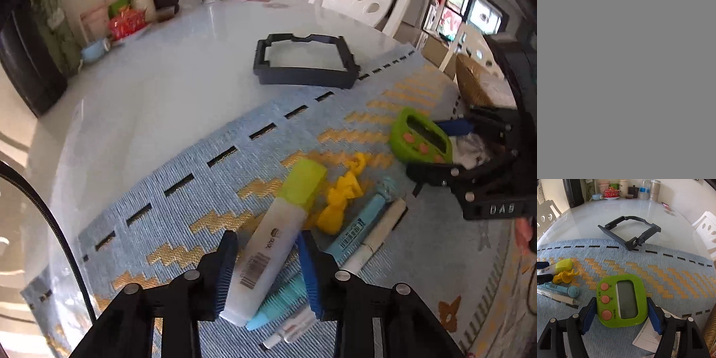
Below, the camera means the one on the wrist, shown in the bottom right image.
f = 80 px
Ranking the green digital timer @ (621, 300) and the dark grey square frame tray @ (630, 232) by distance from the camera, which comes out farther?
dark grey square frame tray
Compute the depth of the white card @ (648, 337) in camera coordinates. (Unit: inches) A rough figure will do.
4
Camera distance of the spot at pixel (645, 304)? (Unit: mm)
97
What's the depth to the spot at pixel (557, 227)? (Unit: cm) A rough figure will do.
24
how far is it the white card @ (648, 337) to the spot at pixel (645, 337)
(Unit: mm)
6
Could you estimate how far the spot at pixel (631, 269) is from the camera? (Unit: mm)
145
